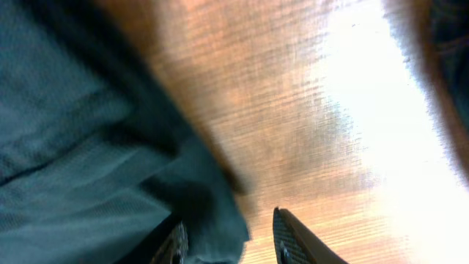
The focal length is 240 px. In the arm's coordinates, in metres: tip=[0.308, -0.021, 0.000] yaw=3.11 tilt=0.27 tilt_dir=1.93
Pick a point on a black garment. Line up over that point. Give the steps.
Black garment: at (108, 165)
Going straight down, the gripper lands at: (229, 196)
Error right in the image ≈ -0.041 m
Error up in the image ≈ 0.028 m
Image right, in the arm's axes = (cos(yaw), sin(yaw)) = (cos(3.11), sin(3.11)) = (-1.000, 0.032)
Image up, in the arm's axes = (-sin(yaw), cos(yaw)) = (-0.032, -1.000)
Move = error right × image right + error up × image up = -0.041 × (-1.000, 0.032) + 0.028 × (-0.032, -1.000) = (0.040, -0.029) m
Target = tip + move = (0.308, -0.021) + (0.040, -0.029) = (0.348, -0.050) m
Length of the move = √(0.040² + (-0.029)²) = 0.049 m
Lined up before the move (within 0.02 m)? 0.049 ≥ 0.02, so no
